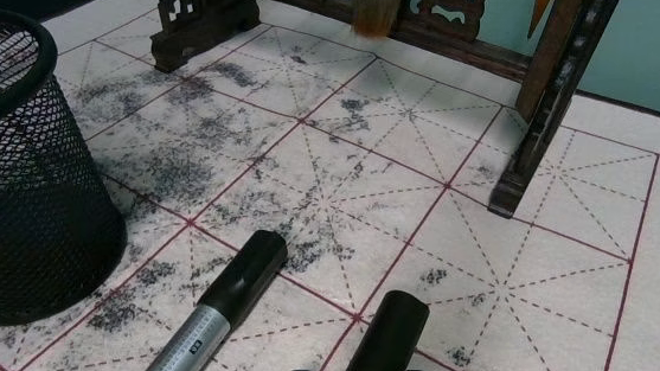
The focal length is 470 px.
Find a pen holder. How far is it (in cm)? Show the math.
Pixel: (43, 228)
Edge pixels: (42, 29), (42, 317)
Span in pixels = 317 - 29 = 288 px
Actual span ≈ 11.6 cm
Distance = focal length · actual span / span in pixels = 470 · 11.6 / 288 = 18.9 cm
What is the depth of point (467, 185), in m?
0.265
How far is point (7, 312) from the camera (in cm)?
19.3
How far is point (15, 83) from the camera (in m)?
0.148
